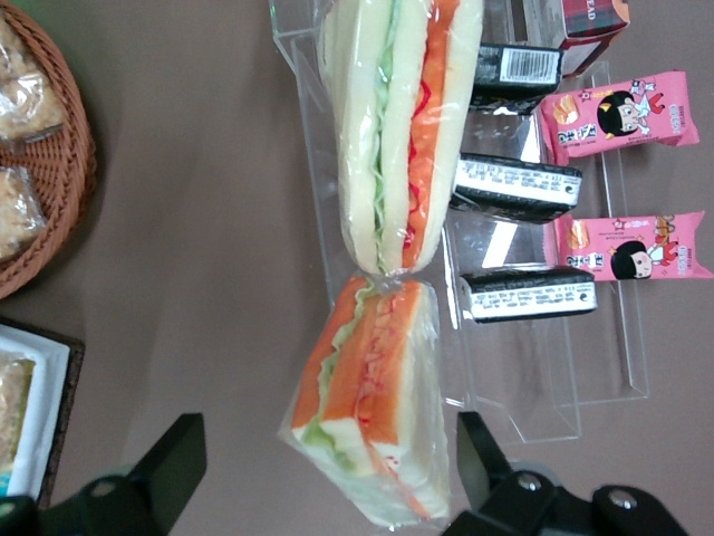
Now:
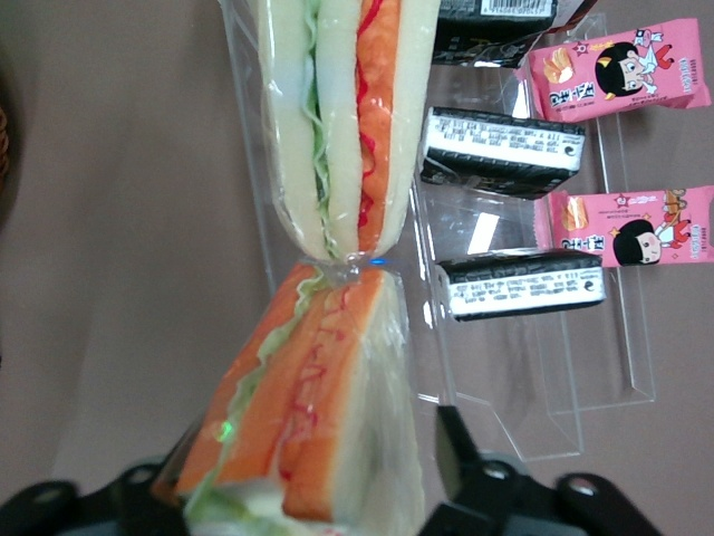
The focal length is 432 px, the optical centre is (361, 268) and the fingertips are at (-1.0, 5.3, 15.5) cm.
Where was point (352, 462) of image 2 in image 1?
[407, 413]
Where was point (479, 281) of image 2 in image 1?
[494, 292]
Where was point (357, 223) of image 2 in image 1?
[402, 247]
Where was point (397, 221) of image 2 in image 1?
[433, 245]
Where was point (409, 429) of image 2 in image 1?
[439, 405]
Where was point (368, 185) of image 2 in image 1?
[413, 219]
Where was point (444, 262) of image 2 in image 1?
[467, 275]
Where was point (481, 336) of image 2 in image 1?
[496, 336]
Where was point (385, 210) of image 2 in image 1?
[424, 237]
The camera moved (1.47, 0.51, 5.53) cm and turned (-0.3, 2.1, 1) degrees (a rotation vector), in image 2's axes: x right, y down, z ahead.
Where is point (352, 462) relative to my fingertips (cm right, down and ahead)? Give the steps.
Same point in image 1: (407, 413)
Lens distortion: small
Without the rotation = (407, 413) rotated by (0.3, -2.1, -1) degrees = (393, 409)
Disparity in y = 409 - 462 = -53 px
Pixels from centre = 409 - 268 = 141 px
Depth = (focal length × move down - pixels from centre × move ahead) / disparity = (432 × 0.51 - 141 × 5.53) / (-53) = (220.32 - 779.73) / (-53) = -559.41 / (-53) = 10.6 cm
Right of the camera = (x - centre x) × depth / focal length = (352 - 361) × 10.6 / 432 = -0.2 cm
Down from the camera = (y - centre y) × depth / focal length = (462 - 268) × 10.6 / 432 = 4.8 cm
Offset = (right, down, depth) - fingertips = (-0.2, 4.8, 10.6) - (-1.0, 5.3, 15.5) = (0.8, -0.5, -4.9) cm
If I closed now, would that point be between the fingertips? maybe
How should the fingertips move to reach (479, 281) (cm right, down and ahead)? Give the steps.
Same point in image 1: (494, 292)
Lens distortion: small
Without the rotation = (494, 292) rotated by (0.3, -2.1, -1) degrees = (477, 287)
Disparity in y = 287 - 281 = 6 px, too small to triangulate
Depth by eye ≈ 20.5 cm
Right of the camera = (x - centre x) × depth / focal length = (479 - 361) × 20.5 / 432 = 5.6 cm
Down from the camera = (y - centre y) × depth / focal length = (281 - 268) × 20.5 / 432 = 0.6 cm
Offset = (right, down, depth) - fingertips = (5.6, 0.6, 20.5) - (-1.0, 5.3, 15.5) = (6.6, -4.7, 5.0) cm
If I closed now, would that point be between the fingertips? no
